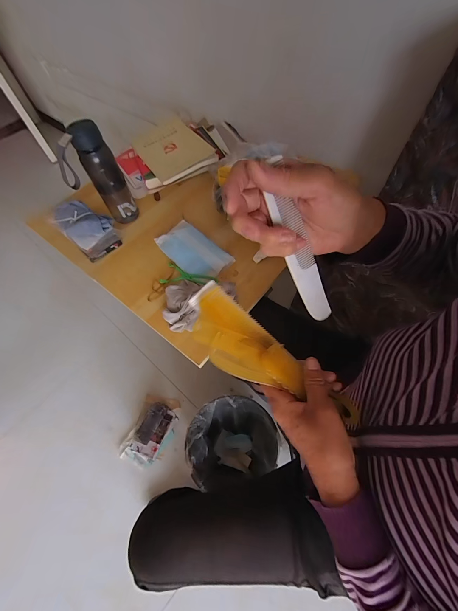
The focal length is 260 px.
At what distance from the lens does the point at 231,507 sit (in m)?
0.457

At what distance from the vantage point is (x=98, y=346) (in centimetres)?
107.2

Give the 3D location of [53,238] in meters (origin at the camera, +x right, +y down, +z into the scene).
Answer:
(-0.461, -0.176, 0.678)

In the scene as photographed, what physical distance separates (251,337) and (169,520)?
15.05 inches

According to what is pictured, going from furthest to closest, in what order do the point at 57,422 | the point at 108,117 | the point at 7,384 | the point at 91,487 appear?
the point at 108,117, the point at 7,384, the point at 57,422, the point at 91,487

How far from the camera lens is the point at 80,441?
36.01 inches

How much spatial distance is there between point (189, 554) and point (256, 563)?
0.107m

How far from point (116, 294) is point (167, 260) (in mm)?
145

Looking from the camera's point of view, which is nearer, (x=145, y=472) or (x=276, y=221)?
(x=276, y=221)

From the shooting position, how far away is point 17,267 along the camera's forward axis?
122.1 centimetres

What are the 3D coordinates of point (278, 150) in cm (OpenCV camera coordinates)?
(12.1, -37.5, 62.7)

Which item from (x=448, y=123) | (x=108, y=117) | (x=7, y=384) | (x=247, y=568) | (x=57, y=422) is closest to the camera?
(x=247, y=568)

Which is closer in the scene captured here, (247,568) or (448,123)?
(247,568)

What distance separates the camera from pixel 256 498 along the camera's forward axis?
0.469 metres

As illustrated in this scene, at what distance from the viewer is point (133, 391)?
1007 millimetres

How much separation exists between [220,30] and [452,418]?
92.4 cm

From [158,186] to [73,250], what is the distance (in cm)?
30.5

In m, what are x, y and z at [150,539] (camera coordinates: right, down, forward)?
(-0.127, 0.379, 0.409)

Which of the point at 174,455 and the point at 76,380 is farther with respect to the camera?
the point at 76,380

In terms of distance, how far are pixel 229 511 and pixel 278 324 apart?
1.337 ft

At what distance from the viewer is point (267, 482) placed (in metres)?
0.512

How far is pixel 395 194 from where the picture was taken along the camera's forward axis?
24.51 inches

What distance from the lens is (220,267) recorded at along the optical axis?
599 mm
